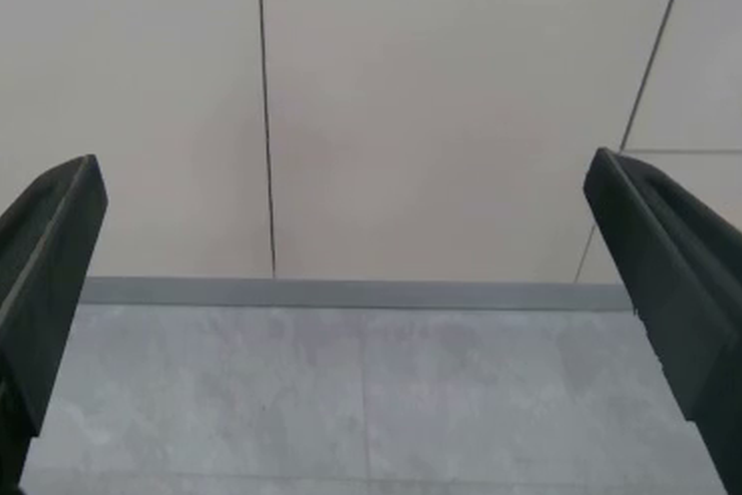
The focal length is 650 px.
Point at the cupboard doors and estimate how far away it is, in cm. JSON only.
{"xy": [466, 35], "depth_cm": 68.9}
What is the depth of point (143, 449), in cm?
86.2
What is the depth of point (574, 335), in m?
0.99
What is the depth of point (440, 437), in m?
0.88
